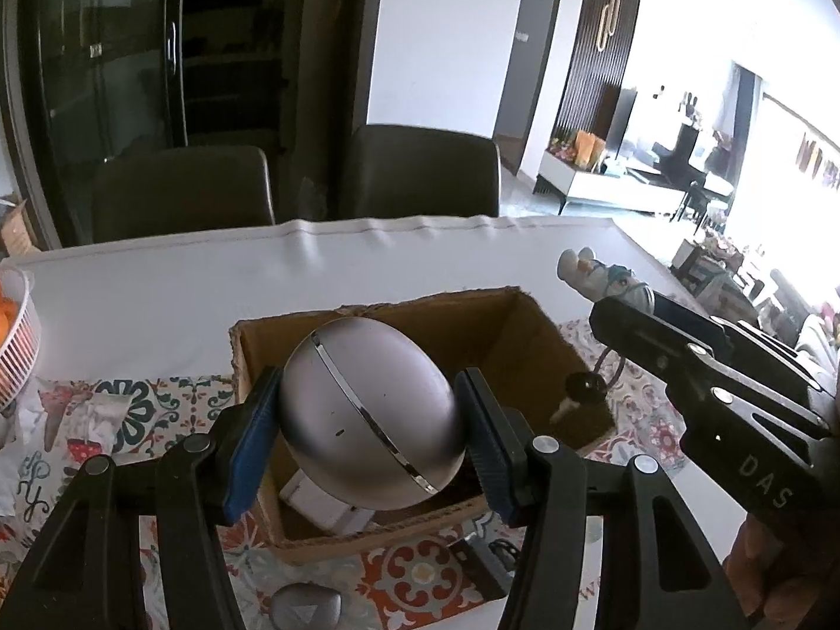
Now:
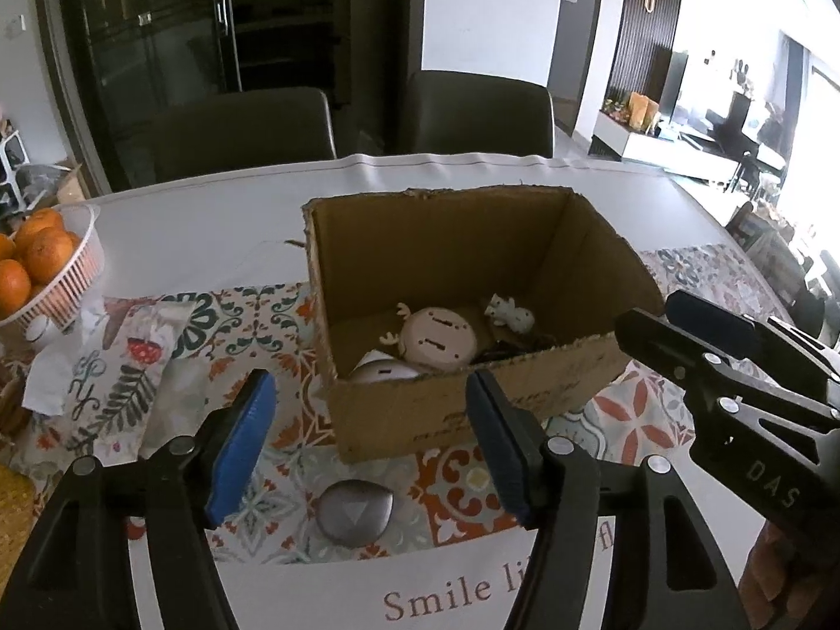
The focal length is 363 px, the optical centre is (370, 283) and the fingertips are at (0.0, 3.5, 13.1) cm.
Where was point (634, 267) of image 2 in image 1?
[580, 374]
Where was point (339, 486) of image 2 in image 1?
[288, 589]
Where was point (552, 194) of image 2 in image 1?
[498, 295]
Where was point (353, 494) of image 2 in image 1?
[302, 597]
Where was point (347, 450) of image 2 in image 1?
[290, 558]
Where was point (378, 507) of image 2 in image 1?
[327, 609]
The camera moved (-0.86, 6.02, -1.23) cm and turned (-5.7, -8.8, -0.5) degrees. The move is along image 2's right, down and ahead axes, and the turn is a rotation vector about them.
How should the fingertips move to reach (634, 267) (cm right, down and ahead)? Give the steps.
Same point in image 1: (580, 374)
Lens distortion: too large to triangulate
Depth by eye: about 21.7 cm
Right of the camera: about 19.6 cm
Down from the camera: about -1.2 cm
Offset = (right, down, depth) - fingertips = (19.6, -1.2, 21.7) - (0.0, 3.5, 13.1) = (19.6, -4.7, 8.6) cm
Between the fingers? no
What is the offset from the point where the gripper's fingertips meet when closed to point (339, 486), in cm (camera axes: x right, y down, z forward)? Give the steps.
Same point in image 1: (288, 589)
Lens distortion: too large to triangulate
Depth by eye: about 23.2 cm
Right of the camera: about -2.2 cm
Down from the camera: about 14.7 cm
Offset = (right, down, depth) - fingertips = (-2.2, 14.7, 23.2) - (0.0, 3.5, 13.1) = (-2.2, 11.2, 10.1) cm
Between the fingers? no
